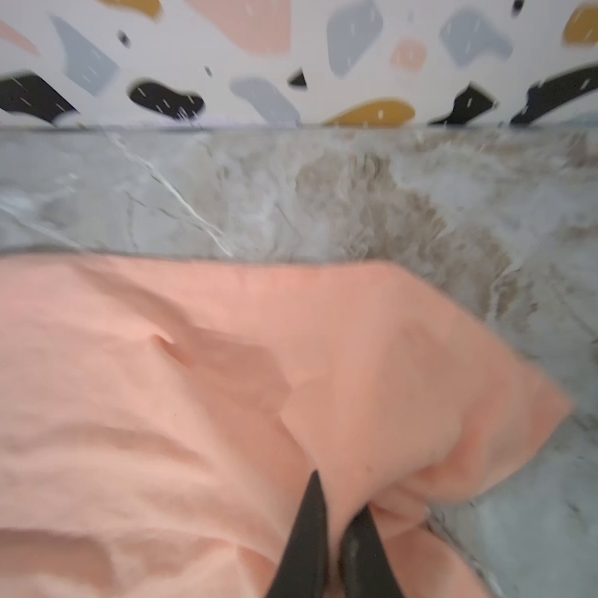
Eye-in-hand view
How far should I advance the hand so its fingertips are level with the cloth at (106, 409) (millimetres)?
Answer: 60 millimetres more.
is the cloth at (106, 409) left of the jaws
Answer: yep
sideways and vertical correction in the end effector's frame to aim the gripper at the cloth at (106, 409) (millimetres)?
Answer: You'd move 107 millimetres left and 30 millimetres down.
